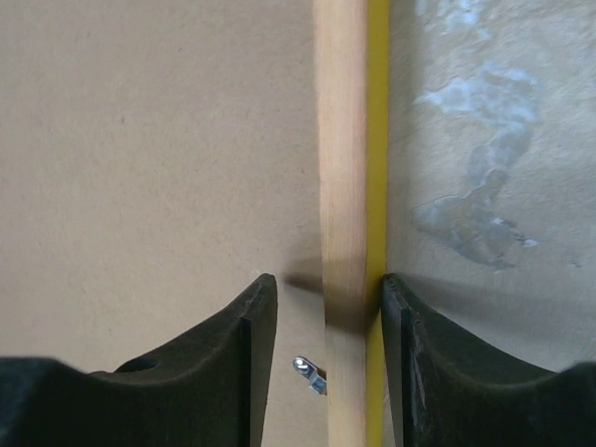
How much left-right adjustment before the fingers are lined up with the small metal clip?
Left 6 millimeters.
